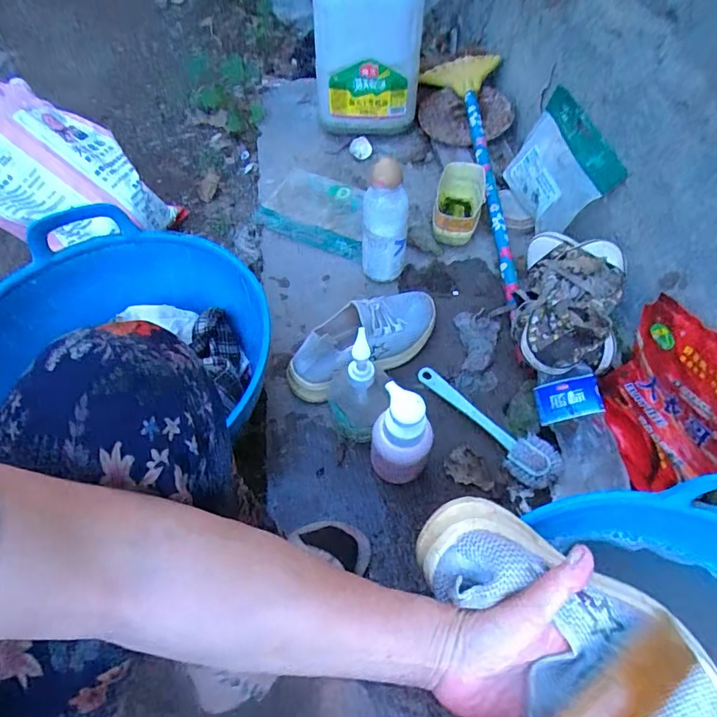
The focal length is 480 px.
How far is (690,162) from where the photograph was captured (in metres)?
0.565

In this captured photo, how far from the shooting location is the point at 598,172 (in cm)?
69.6

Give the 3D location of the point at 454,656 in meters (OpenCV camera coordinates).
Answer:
(0.056, 0.175, 0.281)

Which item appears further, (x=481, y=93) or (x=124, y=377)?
(x=481, y=93)

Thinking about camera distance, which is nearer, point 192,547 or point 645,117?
point 192,547

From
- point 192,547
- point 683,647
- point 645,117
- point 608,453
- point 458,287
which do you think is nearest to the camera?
point 192,547

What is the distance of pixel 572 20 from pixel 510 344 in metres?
0.552

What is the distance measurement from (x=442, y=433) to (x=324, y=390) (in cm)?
16.8

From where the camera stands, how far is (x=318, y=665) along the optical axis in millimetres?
266

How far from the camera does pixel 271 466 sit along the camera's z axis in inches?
24.06

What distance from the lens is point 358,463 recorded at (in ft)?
1.967

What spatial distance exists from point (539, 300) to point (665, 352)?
173 mm

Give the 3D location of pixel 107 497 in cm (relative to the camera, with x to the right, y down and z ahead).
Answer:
(-12.3, 6.8, 23.4)

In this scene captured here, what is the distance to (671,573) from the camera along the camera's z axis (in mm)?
440

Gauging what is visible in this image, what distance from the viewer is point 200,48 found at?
1.196m

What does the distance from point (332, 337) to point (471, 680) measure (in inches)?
16.30

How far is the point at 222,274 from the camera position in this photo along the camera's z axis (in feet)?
2.206

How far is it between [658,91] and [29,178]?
0.913 meters

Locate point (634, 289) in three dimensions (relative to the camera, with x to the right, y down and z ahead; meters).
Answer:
(0.387, -0.097, 0.670)

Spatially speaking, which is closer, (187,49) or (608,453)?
(608,453)

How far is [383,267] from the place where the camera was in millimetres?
739

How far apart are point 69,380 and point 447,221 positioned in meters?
0.638

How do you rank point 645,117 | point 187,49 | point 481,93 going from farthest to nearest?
point 187,49 → point 481,93 → point 645,117
